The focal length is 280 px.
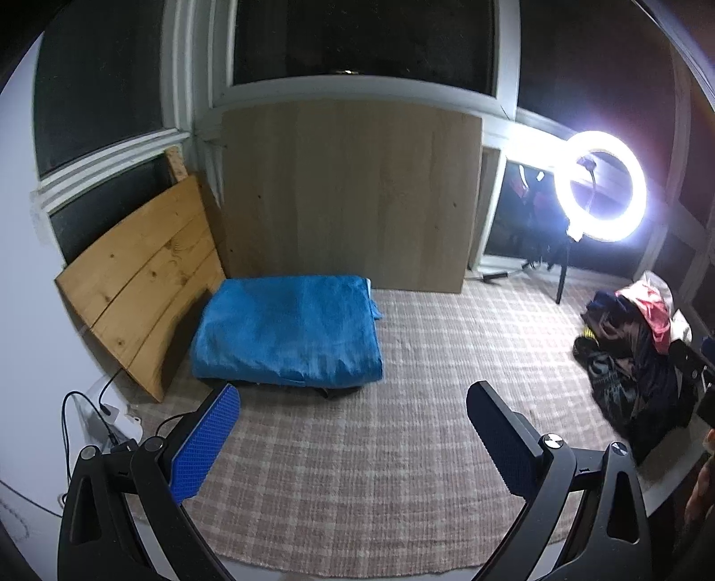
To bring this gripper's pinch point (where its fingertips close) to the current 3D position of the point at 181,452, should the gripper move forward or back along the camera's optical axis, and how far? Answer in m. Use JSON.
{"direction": "back", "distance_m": 0.071}

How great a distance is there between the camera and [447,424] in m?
0.369

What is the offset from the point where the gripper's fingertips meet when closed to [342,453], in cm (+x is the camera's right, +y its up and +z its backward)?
(-1.4, -17.7, -20.6)

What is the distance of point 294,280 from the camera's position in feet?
1.763

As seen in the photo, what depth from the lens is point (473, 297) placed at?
0.617 m

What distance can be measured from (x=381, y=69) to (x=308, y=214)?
37.2 centimetres

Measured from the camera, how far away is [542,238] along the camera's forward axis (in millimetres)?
671

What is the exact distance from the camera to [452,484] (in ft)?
0.963

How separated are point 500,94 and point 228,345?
2.442ft

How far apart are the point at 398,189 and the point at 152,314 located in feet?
1.734

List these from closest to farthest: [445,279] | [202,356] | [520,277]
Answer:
[202,356], [445,279], [520,277]

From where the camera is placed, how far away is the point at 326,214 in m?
0.555

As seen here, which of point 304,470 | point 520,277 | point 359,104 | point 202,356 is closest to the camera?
point 304,470

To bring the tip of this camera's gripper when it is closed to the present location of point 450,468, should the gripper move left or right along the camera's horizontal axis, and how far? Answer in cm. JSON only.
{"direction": "right", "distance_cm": 13.7}

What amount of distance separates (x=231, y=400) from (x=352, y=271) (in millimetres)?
527

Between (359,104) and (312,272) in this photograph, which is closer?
(359,104)

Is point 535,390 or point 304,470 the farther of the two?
point 535,390

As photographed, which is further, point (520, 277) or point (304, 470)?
point (520, 277)

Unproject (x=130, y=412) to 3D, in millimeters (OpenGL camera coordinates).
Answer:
(-392, -199, -332)

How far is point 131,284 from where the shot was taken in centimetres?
34.3

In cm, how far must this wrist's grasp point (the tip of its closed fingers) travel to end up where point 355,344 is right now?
29.0

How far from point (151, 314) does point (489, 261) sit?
0.830 meters

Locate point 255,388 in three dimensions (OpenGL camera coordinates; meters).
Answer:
(-0.159, -0.145, -0.412)

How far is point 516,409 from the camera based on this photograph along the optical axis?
0.379m

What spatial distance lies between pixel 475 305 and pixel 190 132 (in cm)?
79.5

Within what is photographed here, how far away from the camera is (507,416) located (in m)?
0.075

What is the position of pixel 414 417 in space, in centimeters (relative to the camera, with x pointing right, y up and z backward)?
(9.5, -17.9, -38.2)
